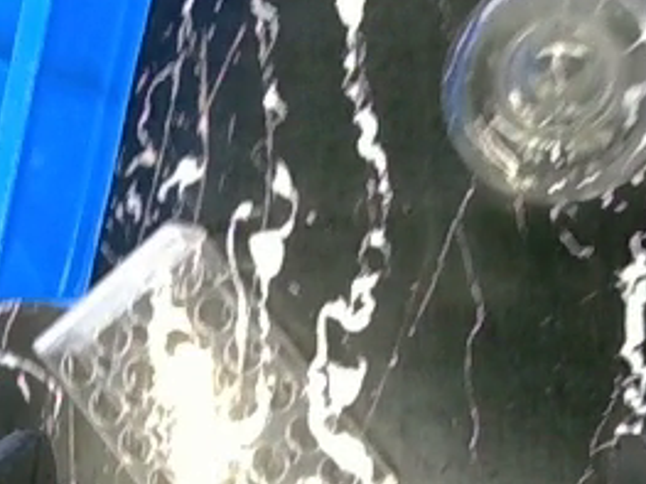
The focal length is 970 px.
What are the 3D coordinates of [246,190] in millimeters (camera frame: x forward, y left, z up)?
(398, 31, 20)

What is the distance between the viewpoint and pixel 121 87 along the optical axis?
0.402 meters

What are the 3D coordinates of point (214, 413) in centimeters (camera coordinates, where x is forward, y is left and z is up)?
(39.5, 4.5, -7.1)

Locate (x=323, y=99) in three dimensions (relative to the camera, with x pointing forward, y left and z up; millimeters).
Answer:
(393, 0, 56)

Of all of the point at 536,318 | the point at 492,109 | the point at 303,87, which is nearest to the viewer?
the point at 492,109

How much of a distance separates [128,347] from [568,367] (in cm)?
18.0

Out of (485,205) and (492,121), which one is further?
(485,205)

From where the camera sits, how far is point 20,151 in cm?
32.9

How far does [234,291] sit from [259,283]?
11mm

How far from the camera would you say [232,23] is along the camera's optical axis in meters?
0.403

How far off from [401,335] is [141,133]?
138 mm

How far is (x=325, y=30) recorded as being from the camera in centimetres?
39.4

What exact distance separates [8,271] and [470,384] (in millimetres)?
177

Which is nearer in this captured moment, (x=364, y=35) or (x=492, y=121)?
(x=492, y=121)

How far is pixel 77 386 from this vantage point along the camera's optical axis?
40.9cm

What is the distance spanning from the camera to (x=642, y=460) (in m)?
0.132

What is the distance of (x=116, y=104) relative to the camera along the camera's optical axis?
0.400 meters

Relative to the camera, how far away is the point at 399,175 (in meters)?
0.384

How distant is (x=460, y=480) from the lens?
1.218 feet

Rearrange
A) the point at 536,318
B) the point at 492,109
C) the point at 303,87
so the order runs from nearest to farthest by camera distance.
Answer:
the point at 492,109, the point at 536,318, the point at 303,87

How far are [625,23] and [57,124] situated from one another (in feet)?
0.654

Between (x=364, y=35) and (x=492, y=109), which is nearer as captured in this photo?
(x=492, y=109)

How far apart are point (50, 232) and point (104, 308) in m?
0.047
